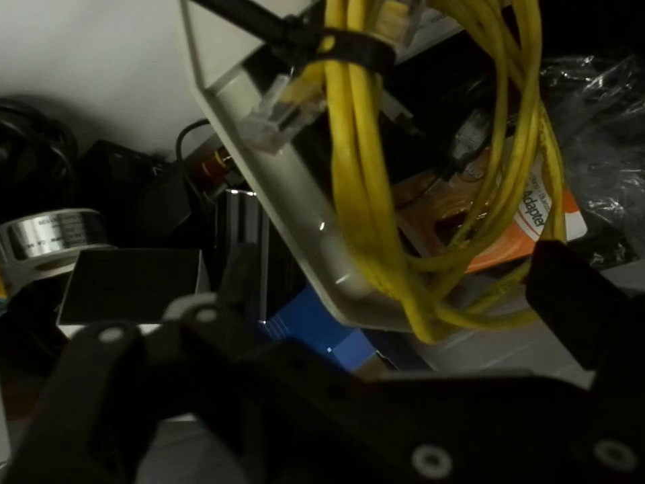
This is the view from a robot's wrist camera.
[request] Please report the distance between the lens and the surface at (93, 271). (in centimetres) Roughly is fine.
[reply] Its depth is about 27 centimetres.
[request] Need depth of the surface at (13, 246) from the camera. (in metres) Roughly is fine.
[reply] The surface at (13, 246) sits about 0.25 metres away.
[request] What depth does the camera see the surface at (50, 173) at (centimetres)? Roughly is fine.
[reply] Roughly 27 centimetres from the viewpoint.
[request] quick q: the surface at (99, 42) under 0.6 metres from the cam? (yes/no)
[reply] Yes
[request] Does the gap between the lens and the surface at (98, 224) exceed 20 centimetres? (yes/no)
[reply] Yes
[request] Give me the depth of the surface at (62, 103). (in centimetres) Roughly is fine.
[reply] Estimated at 28 centimetres.
